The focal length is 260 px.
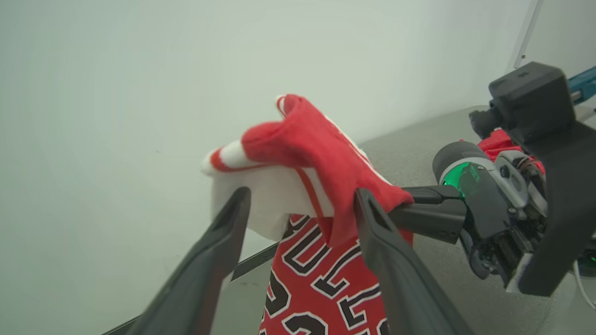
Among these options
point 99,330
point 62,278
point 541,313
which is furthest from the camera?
point 99,330

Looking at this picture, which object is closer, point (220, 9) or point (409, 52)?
point (220, 9)

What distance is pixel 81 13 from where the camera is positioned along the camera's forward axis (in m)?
0.327

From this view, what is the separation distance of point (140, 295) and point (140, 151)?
1.149 feet

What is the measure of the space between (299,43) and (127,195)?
1.470ft

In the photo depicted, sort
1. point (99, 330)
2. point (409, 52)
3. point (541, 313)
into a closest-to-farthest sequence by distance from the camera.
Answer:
point (541, 313), point (99, 330), point (409, 52)

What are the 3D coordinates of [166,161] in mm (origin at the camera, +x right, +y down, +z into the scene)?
(-242, -10, 481)

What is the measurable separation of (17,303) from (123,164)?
0.300m

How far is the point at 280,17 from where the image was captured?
508 mm

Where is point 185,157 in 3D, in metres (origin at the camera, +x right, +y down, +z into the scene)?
(-0.216, -0.020, 0.501)

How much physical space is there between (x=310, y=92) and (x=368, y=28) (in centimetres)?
22.2

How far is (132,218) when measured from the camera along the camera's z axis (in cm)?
48.0

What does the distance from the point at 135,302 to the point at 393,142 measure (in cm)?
77.3

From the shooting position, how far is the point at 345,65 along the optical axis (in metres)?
0.673

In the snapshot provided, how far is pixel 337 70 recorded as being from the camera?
66.2 cm

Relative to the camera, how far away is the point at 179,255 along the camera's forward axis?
58.5 cm

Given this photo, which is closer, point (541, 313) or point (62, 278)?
point (541, 313)

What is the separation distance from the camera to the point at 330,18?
1.910 ft

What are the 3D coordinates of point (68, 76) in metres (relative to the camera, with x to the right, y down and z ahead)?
(-0.305, -0.122, 0.344)

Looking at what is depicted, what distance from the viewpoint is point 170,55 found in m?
0.415

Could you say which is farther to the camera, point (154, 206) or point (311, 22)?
point (311, 22)

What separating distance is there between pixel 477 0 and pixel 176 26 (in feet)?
3.387

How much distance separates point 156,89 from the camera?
422mm
